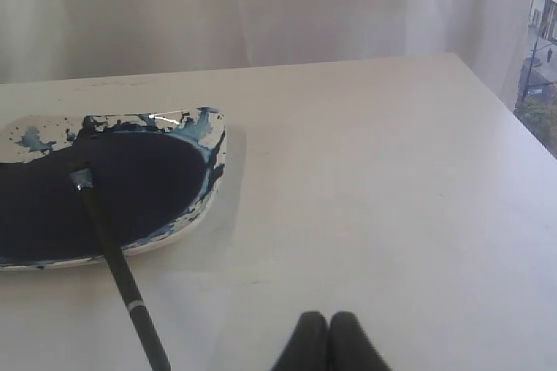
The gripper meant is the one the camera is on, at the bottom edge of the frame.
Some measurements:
distance, fingertips to the brush seen at (121,274) ... 232 millimetres
